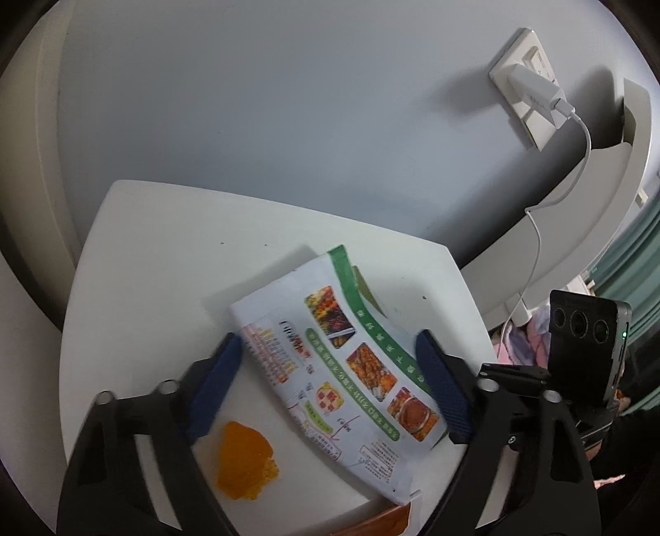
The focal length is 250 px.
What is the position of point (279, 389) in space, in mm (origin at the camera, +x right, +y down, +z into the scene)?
(-23, 58, 110)

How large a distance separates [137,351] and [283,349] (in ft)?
0.244

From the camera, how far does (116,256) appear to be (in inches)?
4.15

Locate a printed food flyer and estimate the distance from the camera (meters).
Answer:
[351,363], 0.144 meters

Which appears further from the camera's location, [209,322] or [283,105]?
[283,105]

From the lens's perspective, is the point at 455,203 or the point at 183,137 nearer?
the point at 183,137

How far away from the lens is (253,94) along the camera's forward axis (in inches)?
5.67

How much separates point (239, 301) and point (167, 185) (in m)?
0.107

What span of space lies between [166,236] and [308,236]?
0.340ft

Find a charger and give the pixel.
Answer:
(532, 88)

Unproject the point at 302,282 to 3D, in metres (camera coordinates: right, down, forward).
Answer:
(-0.015, 0.008, 0.151)

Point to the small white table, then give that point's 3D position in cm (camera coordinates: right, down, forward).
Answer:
(164,256), at (-9.2, -0.7, 12.3)

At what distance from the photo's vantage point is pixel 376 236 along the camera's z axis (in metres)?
0.243

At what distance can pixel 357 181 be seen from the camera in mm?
247

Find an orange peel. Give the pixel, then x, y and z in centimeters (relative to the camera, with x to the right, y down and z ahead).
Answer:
[245, 459], at (-3.5, 8.1, 8.1)

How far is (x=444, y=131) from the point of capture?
0.209m

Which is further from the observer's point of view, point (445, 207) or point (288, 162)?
point (445, 207)

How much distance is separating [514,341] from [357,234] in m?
0.343

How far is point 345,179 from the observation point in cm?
24.0

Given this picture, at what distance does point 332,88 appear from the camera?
0.156 meters

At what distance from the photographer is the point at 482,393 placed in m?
0.071
